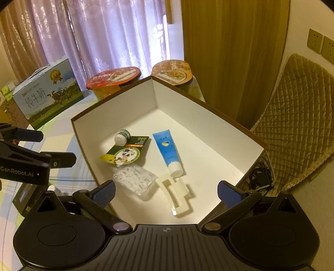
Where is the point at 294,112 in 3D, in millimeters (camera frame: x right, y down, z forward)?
(532, -136, 474)

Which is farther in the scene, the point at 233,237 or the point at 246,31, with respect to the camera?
the point at 246,31

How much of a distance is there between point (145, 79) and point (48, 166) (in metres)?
0.350

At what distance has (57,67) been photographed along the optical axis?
42.9 centimetres

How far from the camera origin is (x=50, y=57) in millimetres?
1009

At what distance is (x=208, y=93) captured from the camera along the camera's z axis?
2.314ft

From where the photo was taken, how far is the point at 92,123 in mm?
370

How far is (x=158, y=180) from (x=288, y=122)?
1.993ft

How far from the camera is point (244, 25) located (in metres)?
0.431

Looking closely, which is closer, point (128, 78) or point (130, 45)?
point (128, 78)

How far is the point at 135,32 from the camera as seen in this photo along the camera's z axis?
1.030 m

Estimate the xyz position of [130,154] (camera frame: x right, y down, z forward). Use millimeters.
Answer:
(-83, 22, 355)

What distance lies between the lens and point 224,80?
0.649 meters

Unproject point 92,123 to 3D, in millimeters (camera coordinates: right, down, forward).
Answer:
(-191, -57, 371)

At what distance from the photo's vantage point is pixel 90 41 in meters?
1.027

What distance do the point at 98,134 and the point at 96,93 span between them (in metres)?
0.188

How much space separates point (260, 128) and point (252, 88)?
0.719 feet

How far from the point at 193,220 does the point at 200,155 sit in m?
0.154

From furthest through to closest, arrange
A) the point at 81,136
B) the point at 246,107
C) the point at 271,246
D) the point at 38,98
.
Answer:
the point at 246,107
the point at 38,98
the point at 81,136
the point at 271,246

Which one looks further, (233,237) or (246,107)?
(246,107)

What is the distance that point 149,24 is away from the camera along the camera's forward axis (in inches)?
38.68

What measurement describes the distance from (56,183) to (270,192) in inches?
32.57

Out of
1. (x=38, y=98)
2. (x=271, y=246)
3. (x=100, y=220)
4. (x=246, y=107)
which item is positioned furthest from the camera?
(x=246, y=107)
